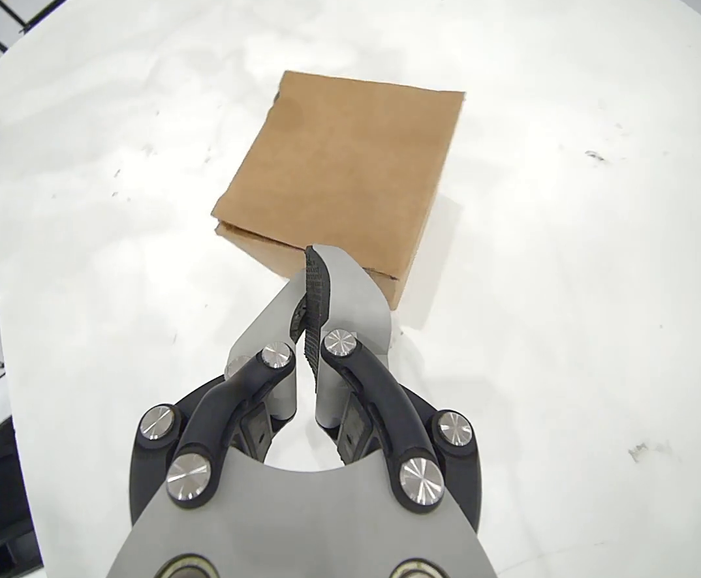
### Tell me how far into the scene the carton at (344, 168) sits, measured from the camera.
120 millimeters

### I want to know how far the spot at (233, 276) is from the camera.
207 millimeters

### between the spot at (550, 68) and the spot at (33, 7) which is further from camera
the spot at (33, 7)

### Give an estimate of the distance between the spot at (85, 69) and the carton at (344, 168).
383 millimeters

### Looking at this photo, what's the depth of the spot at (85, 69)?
283 millimeters

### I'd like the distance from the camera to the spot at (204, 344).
201 millimeters

